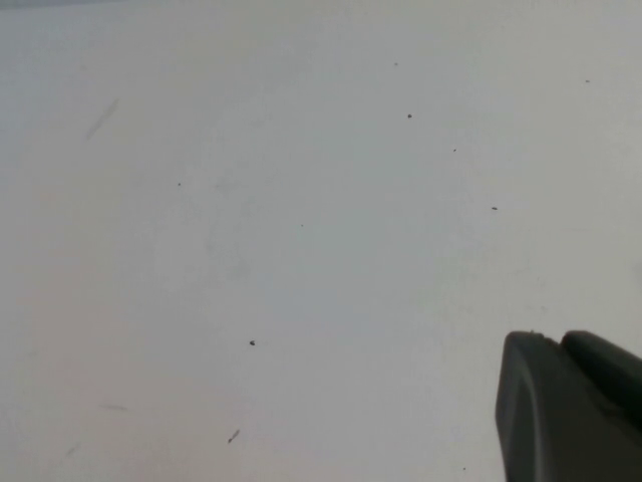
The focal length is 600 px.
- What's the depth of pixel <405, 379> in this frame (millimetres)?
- 250 mm
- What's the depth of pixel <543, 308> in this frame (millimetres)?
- 261 mm
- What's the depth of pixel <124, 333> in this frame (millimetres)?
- 281 mm
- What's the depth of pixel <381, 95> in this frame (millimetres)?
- 394 mm
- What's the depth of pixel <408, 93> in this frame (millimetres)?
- 392 mm
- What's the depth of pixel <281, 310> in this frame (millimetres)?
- 280 mm
